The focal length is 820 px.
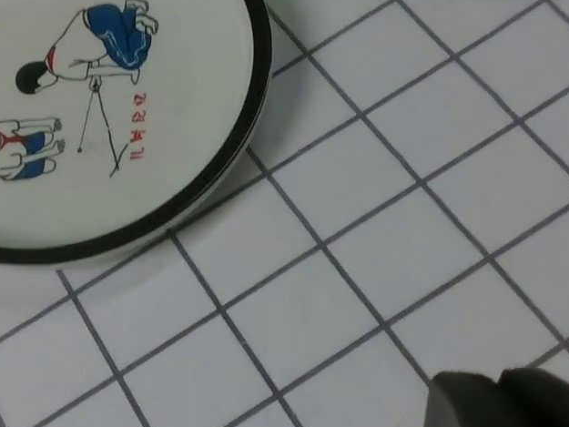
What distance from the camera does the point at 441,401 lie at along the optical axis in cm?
11.2

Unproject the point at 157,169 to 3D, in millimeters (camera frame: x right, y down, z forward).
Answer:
(-53, -18, 341)

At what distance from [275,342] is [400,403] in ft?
0.16

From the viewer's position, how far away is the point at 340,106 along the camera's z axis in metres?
0.36

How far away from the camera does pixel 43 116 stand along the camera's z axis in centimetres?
35.5

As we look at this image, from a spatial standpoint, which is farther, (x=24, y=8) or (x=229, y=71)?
(x=24, y=8)

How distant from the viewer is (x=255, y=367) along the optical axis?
1.014ft

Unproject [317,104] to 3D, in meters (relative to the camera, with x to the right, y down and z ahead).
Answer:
(0.014, -0.047, 0.359)

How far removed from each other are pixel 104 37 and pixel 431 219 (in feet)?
0.55

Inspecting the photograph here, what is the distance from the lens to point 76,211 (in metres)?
0.33

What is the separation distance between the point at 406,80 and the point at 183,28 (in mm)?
101

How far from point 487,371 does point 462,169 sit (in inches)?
3.23

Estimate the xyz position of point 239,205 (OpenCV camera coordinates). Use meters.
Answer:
(-0.018, -0.003, 0.339)

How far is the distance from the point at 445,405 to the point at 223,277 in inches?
8.67

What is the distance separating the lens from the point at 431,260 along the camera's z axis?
0.33 m

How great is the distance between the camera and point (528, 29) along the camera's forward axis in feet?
1.22

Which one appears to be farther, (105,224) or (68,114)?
(68,114)

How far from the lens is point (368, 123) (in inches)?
13.93

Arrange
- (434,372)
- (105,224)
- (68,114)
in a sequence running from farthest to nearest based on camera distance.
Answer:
(68,114), (105,224), (434,372)

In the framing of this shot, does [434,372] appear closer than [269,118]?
Yes

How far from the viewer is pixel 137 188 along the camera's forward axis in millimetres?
337

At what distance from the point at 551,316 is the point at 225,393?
0.12 m

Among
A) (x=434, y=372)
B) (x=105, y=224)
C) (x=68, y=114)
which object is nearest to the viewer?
(x=434, y=372)
